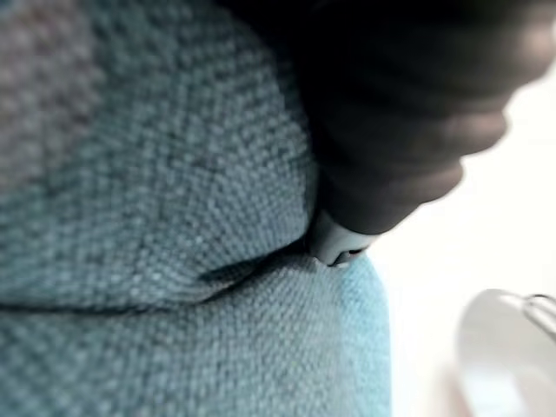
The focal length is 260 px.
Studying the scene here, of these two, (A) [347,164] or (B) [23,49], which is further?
(A) [347,164]

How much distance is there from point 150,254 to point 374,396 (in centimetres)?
9.6

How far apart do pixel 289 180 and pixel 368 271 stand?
2.51 inches

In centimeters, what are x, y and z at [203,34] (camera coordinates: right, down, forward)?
(-1.5, -3.3, 4.9)

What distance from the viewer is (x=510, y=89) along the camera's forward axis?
0.153 feet

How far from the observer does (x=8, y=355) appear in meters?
0.045

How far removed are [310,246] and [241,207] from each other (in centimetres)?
2.8

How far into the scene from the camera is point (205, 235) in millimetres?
63

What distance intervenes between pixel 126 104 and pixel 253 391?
0.231 feet

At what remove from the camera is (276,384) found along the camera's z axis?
0.070m

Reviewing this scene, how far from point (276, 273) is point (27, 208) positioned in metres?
0.053

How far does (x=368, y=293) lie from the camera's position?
10.6cm

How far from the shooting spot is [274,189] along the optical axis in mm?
65

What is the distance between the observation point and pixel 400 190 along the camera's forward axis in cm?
6.1

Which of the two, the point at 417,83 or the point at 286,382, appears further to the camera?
the point at 286,382

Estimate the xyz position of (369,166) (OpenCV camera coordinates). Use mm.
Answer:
(19, -11, 59)

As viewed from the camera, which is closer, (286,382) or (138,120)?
(138,120)

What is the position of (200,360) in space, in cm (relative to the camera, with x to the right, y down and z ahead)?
(-2.0, 3.5, 6.2)

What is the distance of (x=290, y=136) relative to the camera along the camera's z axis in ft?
0.207

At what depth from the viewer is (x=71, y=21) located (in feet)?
0.131

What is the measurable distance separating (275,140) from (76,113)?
37mm
